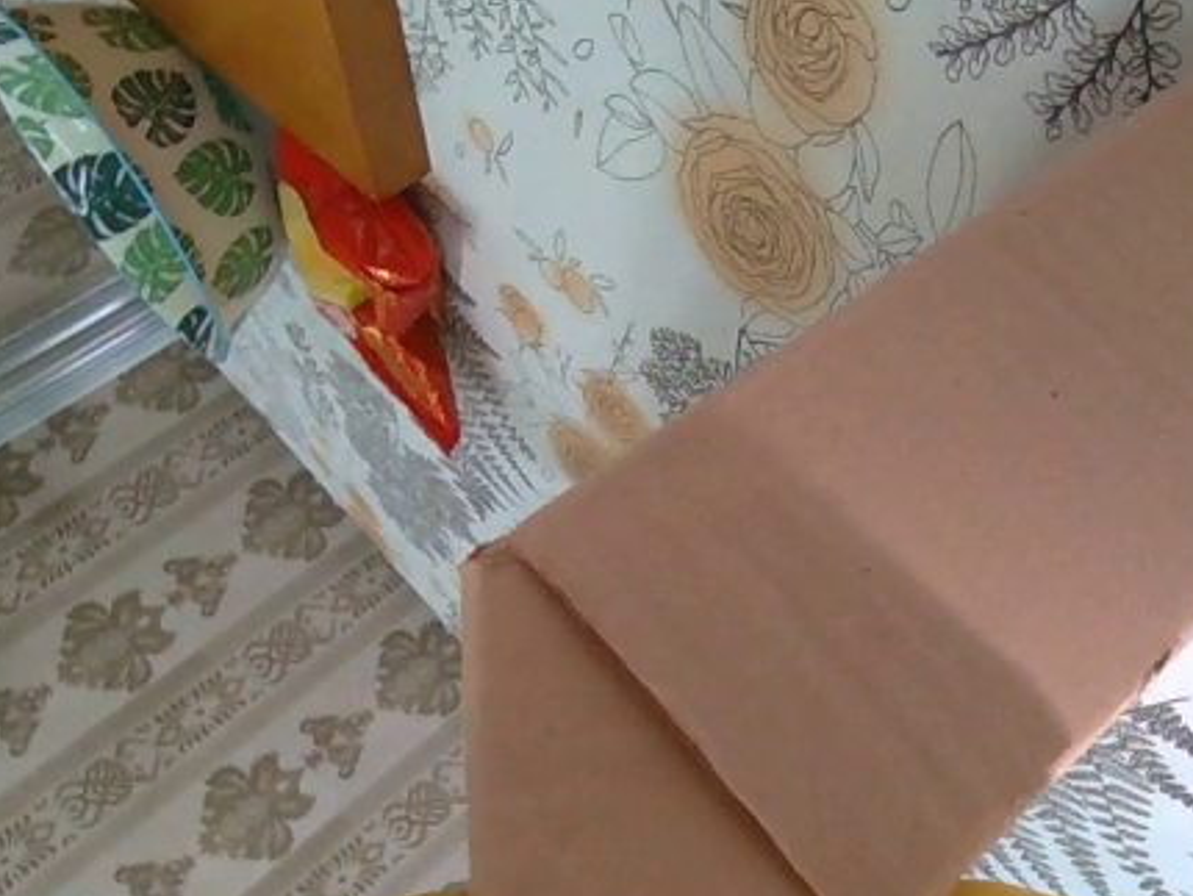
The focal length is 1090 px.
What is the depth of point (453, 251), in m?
0.308
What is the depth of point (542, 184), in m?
0.250
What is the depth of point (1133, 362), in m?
0.102
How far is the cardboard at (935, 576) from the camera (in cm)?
9.2
